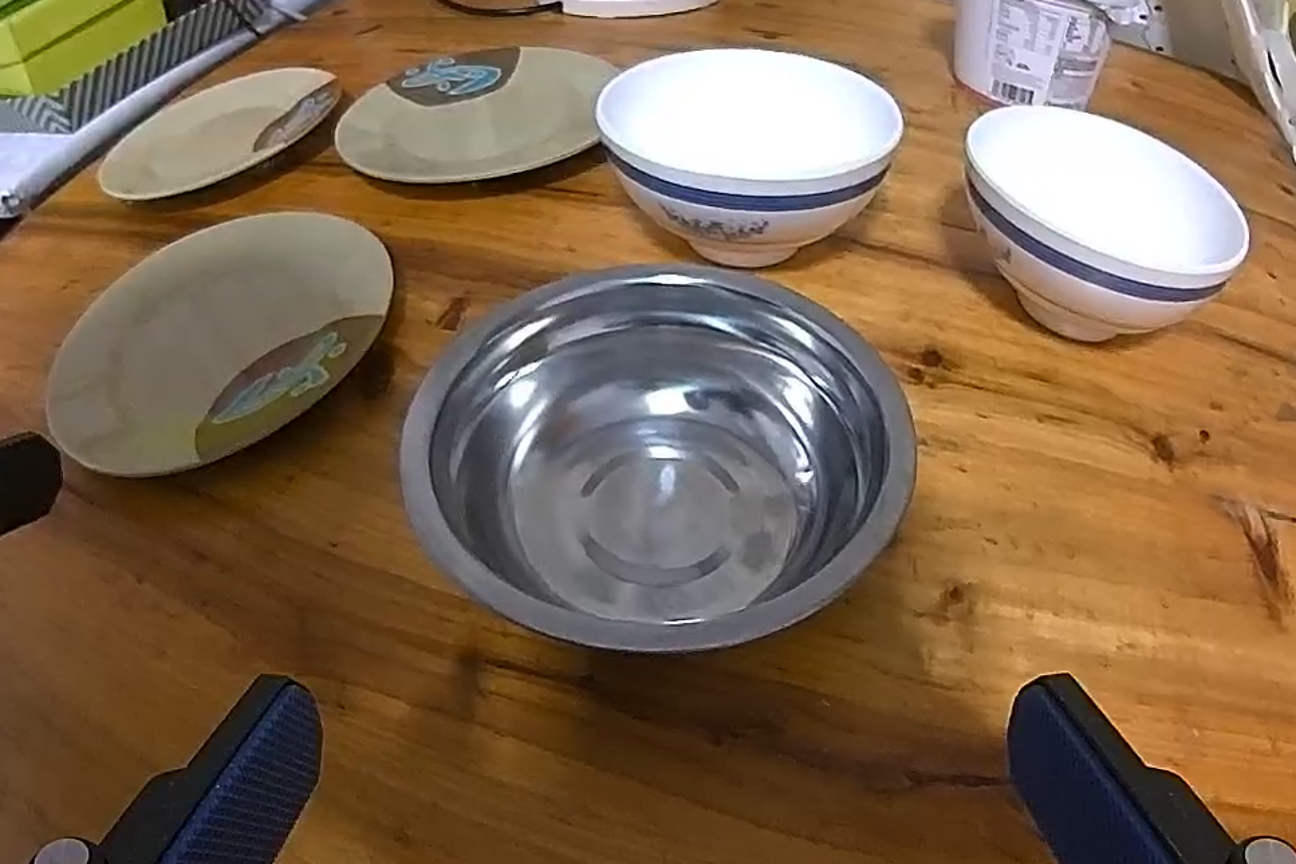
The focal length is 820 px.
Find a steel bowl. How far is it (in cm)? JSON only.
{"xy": [661, 454], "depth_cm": 24.7}
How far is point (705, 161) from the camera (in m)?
0.315
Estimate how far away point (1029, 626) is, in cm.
20.6
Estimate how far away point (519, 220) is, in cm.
34.0
